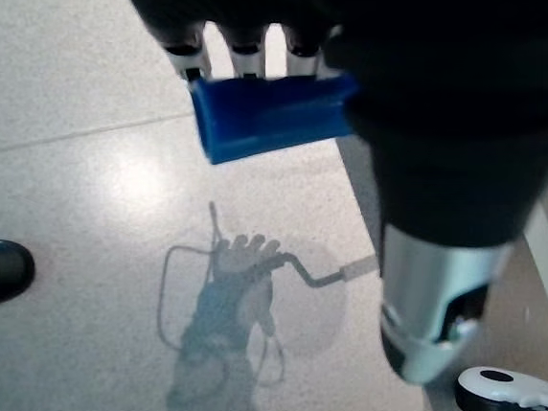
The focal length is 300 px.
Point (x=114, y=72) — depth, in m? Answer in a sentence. Point (x=114, y=72) sits 0.401 m from the camera.
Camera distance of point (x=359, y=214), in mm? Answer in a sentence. The depth of point (x=359, y=214) is 441 mm.
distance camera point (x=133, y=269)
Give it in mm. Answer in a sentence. Looking through the camera, point (x=133, y=269) is about 349 mm away.
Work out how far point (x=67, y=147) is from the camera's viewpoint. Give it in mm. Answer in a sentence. Point (x=67, y=147) is at a depth of 366 mm.
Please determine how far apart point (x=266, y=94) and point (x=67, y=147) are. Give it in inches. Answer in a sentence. Measured point to point, point (x=266, y=94) and point (x=67, y=147) are 12.7 in apart.
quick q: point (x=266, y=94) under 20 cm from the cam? yes
